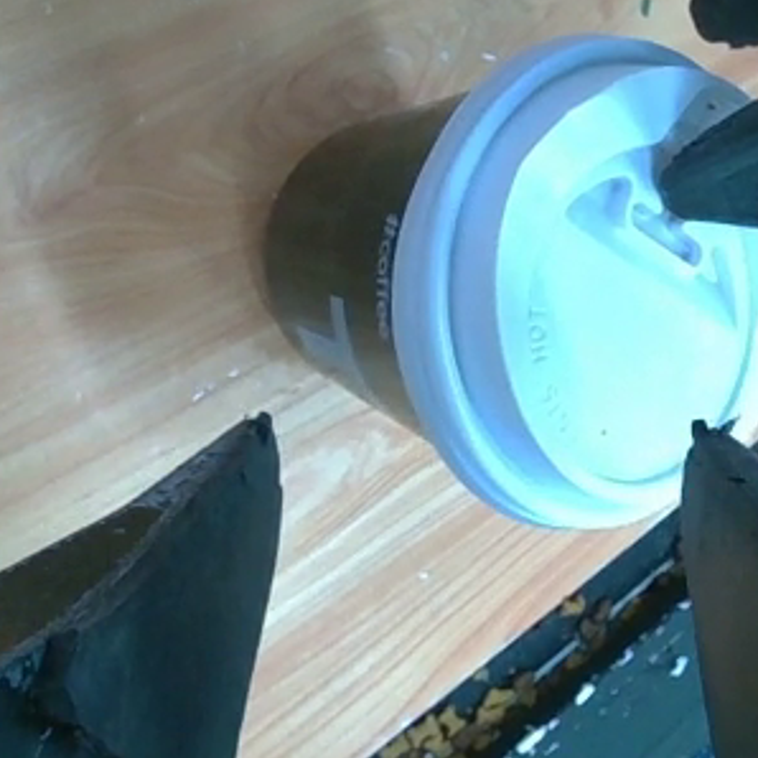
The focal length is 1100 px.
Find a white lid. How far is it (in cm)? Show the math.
Position in the image: (593, 316)
Opposite edges: (506, 510), (686, 61)
Apparent span = sqrt((686 - 506)^2 + (510 - 61)^2) = 484 px
Actual span: about 8.3 cm
Distance from the camera = focal length * actual span / apparent span = 1100 * 8.3 / 484 = 18.9 cm
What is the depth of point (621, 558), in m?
0.36
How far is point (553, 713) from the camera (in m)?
0.35
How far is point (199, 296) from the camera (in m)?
0.25
